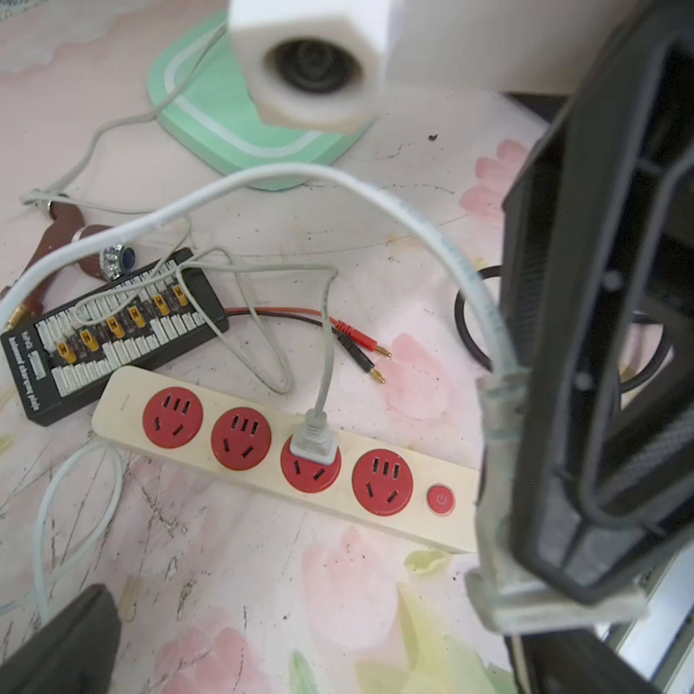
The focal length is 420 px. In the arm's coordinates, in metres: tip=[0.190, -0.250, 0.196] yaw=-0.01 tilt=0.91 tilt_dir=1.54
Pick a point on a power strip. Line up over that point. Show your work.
Power strip: pixel (414, 490)
Spot straight below the gripper: (306, 590)
Offset right in the picture ≈ 0.065 m
Offset up in the picture ≈ 0.051 m
Picture right, in the arm's axes = (cos(yaw), sin(yaw)) = (cos(-0.01), sin(-0.01)) = (1.000, -0.010)
Picture up, in the arm's axes = (-sin(yaw), cos(yaw)) = (0.010, 1.000)
Move = offset right × picture right + offset up × picture up = 0.065 × (1.000, -0.010) + 0.051 × (0.010, 1.000) = (0.066, 0.050) m
New position = tip + move = (0.190, -0.250) + (0.066, 0.050) = (0.256, -0.200) m
Length of the move = √(0.066² + 0.050²) = 0.083 m
Lined up already (within 0.02 m)? 0.083 ≥ 0.02, so no
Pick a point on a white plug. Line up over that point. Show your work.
White plug: pixel (314, 441)
Spot straight below the gripper: (306, 590)
Offset right in the picture ≈ 0.004 m
Offset up in the picture ≈ 0.073 m
Picture right, in the arm's axes = (cos(yaw), sin(yaw)) = (cos(-0.01), sin(-0.01)) = (1.000, -0.010)
Picture up, in the arm's axes = (-sin(yaw), cos(yaw)) = (0.010, 1.000)
Move = offset right × picture right + offset up × picture up = 0.004 × (1.000, -0.010) + 0.073 × (0.010, 1.000) = (0.005, 0.073) m
New position = tip + move = (0.190, -0.250) + (0.005, 0.073) = (0.195, -0.177) m
Length of the move = √(0.005² + 0.073²) = 0.073 m
Lined up already (within 0.02 m)? 0.073 ≥ 0.02, so no
